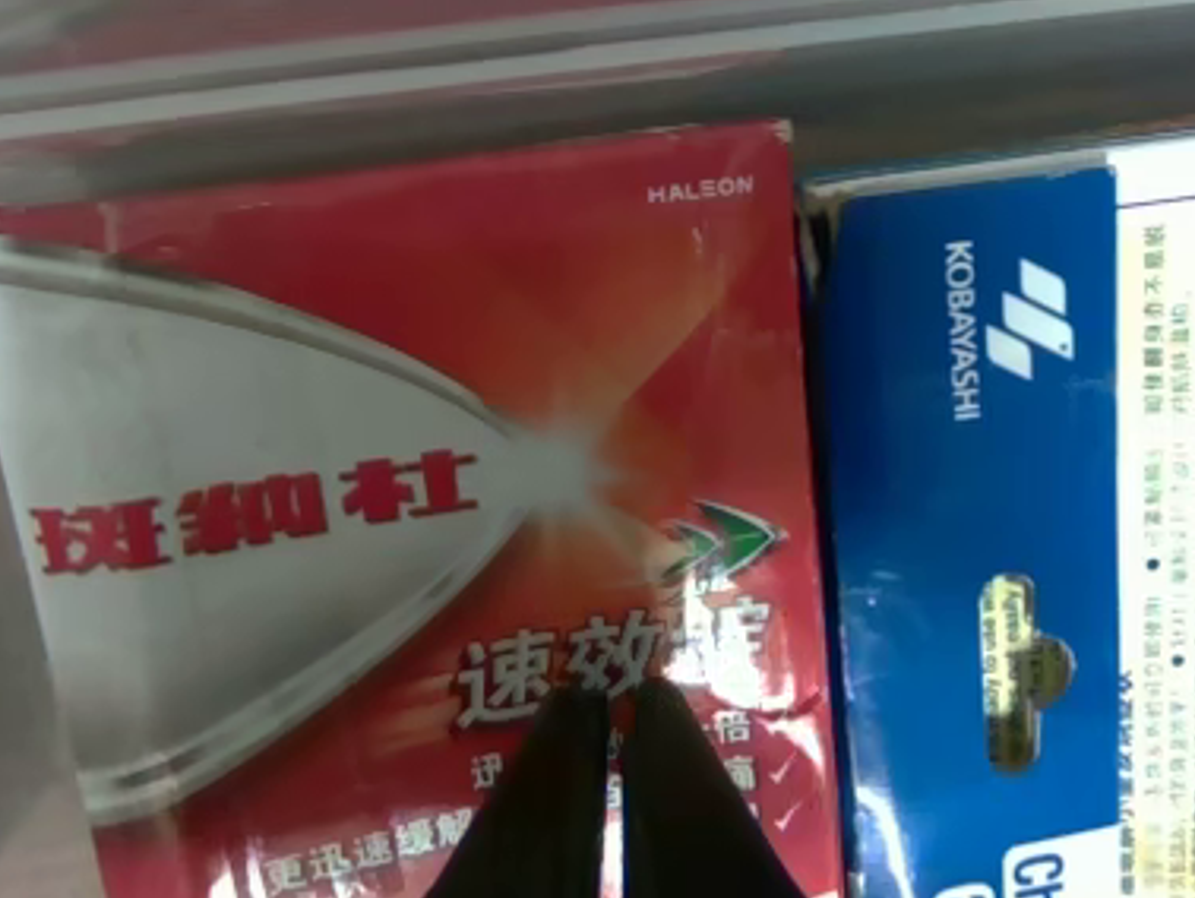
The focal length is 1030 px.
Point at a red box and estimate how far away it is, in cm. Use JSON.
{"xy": [365, 431], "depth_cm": 7.9}
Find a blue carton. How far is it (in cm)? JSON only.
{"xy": [962, 526], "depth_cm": 9.4}
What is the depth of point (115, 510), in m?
0.079
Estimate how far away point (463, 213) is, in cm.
7.7
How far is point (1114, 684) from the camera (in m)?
0.101
